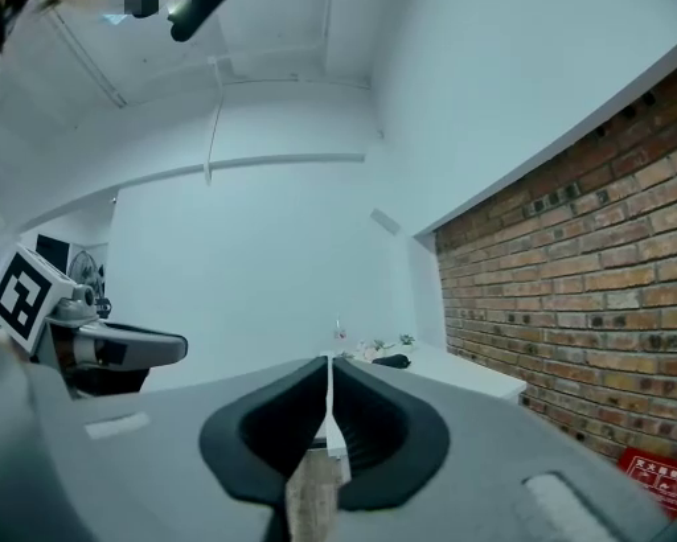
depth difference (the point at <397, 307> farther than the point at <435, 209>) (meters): 0.4
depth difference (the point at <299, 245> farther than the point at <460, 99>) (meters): 0.7
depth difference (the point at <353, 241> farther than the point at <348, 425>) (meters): 1.3
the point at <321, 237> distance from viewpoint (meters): 1.3
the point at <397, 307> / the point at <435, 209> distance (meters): 0.7
